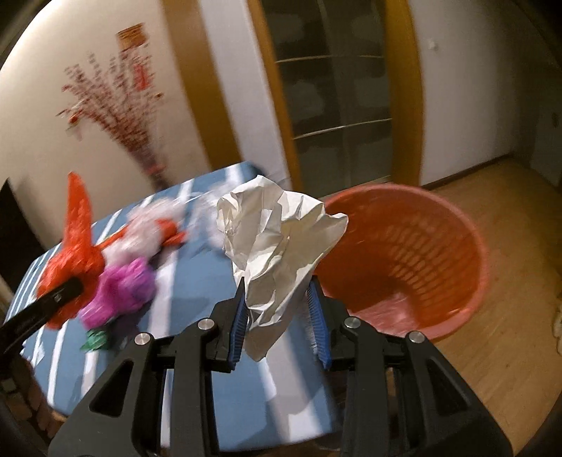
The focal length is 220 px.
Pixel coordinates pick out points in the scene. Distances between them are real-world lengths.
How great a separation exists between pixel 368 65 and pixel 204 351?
168.7cm

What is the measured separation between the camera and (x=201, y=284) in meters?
0.26

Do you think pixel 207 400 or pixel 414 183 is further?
pixel 414 183

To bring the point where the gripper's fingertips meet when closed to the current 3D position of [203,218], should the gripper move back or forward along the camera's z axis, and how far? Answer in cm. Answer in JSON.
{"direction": "forward", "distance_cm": 15.0}

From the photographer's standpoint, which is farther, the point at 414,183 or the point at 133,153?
the point at 414,183

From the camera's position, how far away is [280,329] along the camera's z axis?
4.16 inches

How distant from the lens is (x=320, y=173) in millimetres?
1508

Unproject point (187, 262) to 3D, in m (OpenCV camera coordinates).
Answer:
(-0.137, 0.049, 0.295)

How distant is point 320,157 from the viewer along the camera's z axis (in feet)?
4.71

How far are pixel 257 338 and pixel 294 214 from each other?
0.07 metres

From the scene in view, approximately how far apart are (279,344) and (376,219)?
0.30 metres

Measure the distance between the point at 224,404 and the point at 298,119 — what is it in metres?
1.40

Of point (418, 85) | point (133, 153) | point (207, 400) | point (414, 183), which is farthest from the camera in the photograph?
point (414, 183)

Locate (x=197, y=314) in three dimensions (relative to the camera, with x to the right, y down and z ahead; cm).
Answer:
(-9.4, 9.7, 22.0)

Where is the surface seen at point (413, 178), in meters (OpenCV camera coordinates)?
(1.011, -0.381, 1.392)

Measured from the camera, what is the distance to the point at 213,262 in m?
0.28

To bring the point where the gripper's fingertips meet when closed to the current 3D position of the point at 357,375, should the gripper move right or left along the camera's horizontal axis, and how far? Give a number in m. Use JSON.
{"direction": "right", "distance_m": 0.022}

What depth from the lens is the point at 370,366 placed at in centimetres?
5.3

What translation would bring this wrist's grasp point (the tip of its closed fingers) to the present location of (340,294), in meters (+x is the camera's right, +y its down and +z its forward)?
(0.127, 0.105, 0.308)

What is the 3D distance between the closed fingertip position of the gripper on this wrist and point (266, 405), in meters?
0.11

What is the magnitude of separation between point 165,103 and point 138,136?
0.34 metres

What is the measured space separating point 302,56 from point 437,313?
54.91 inches

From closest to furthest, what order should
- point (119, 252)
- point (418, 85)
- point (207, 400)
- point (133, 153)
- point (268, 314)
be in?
point (207, 400), point (268, 314), point (119, 252), point (133, 153), point (418, 85)

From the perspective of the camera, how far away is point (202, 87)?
0.75m

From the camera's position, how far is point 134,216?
1.158ft

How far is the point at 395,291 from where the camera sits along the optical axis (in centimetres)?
44.9

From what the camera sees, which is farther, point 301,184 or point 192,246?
point 301,184
